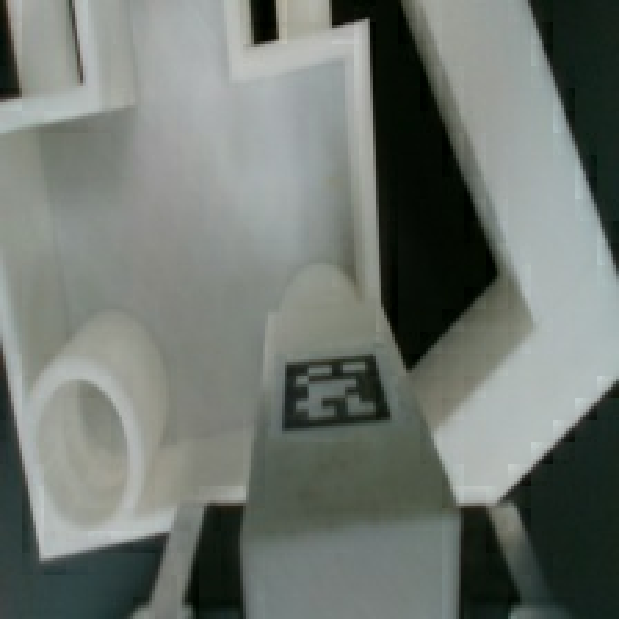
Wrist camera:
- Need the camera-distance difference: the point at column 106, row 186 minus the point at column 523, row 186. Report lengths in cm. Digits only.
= 3.4
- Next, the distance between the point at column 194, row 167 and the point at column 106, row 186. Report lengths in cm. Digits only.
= 3.0
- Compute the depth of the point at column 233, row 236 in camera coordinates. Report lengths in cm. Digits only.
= 14.6
